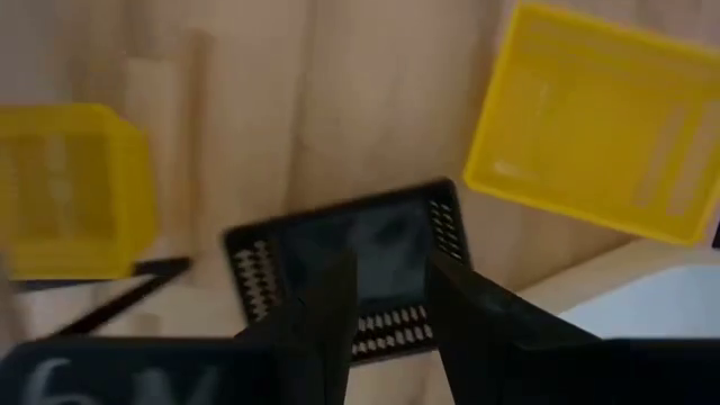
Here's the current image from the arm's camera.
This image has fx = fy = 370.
Distance between end-effector fingertips and the black basket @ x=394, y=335, in centimetres? Answer: 18.4 centimetres
